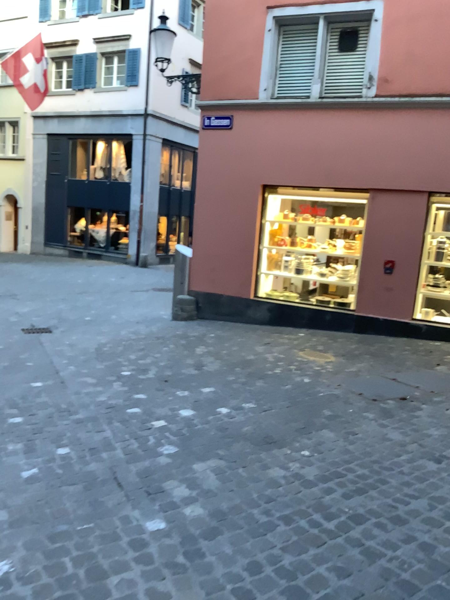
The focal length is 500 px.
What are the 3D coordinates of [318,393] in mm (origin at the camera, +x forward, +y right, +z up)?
(4312, 812, -860)

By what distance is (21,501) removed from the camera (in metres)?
2.46

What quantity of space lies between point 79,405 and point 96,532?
1.82 meters

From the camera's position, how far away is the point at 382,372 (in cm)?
487

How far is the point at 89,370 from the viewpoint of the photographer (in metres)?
4.98

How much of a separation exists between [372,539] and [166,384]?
2659 millimetres

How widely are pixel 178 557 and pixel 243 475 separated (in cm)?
84

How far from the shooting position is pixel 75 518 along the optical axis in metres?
2.33

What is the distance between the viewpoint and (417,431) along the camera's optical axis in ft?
11.5

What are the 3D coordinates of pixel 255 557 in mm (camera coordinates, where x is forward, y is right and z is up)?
(2072, 129, -1089)

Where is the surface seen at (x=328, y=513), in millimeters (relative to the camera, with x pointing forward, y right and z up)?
(2445, 506, -1069)

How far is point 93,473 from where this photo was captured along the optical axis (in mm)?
2809

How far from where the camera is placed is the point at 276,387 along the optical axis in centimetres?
453

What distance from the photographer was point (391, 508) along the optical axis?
8.23 ft

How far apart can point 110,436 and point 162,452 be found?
1.42 ft

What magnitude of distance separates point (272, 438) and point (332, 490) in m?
0.76

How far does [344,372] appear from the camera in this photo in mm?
4906
